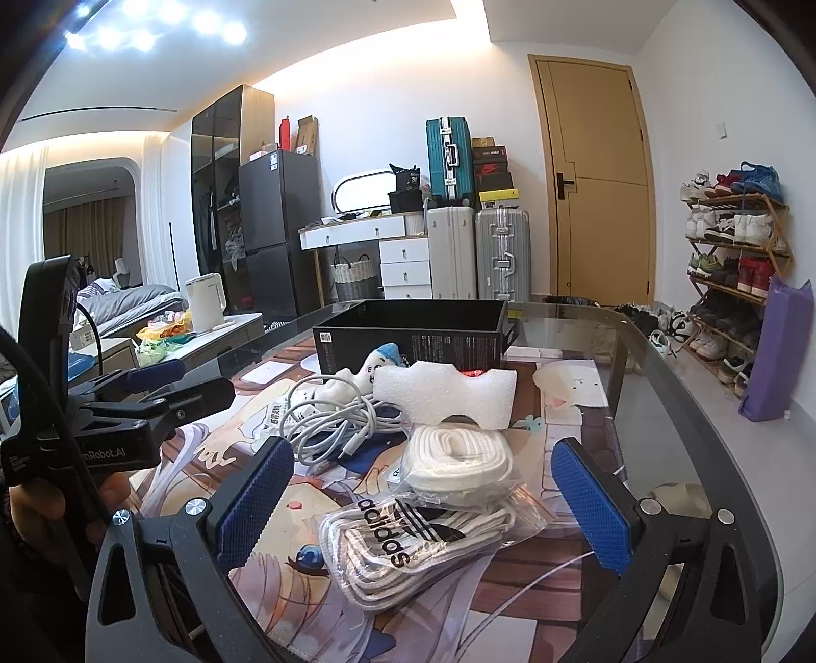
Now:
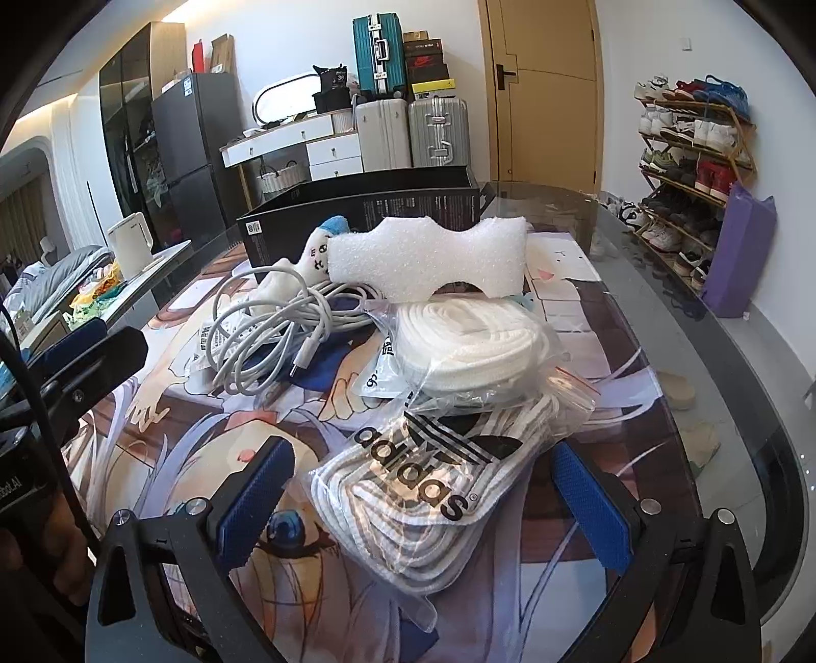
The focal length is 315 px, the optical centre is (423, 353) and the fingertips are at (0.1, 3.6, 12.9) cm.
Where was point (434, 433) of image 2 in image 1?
[410, 515]
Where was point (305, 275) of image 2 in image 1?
[361, 386]
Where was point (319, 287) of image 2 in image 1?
[370, 397]
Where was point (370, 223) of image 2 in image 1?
[415, 353]
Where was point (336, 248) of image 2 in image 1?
[380, 376]
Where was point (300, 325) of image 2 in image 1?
[352, 423]
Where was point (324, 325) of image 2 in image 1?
[369, 426]
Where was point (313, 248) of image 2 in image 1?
[370, 366]
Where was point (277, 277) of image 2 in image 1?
[338, 384]
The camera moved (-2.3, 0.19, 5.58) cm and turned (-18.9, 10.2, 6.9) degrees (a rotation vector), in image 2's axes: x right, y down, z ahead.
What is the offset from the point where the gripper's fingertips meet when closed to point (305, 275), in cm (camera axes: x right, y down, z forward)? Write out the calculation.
In image 1: (361, 386)
Lens distortion: too large to triangulate
Estimated depth ~ 18.3 cm
Right of the camera ~ -7.4 cm
Down from the camera ~ -4.9 cm
From the fingertips = (right, down, depth) - fingertips = (-7.4, -4.9, 18.3) - (0.1, 3.6, 12.9) = (-7.5, -8.5, 5.4) cm
Between the fingers? no
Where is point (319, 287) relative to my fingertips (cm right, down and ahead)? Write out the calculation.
In image 1: (370, 397)
Lens distortion: too large to triangulate
Estimated depth ~ 18.0 cm
Right of the camera ~ -6.3 cm
Down from the camera ~ -4.0 cm
From the fingertips = (right, down, depth) - fingertips = (-6.3, -4.0, 18.0) - (0.1, 3.6, 12.9) = (-6.4, -7.6, 5.1) cm
Between the fingers? no
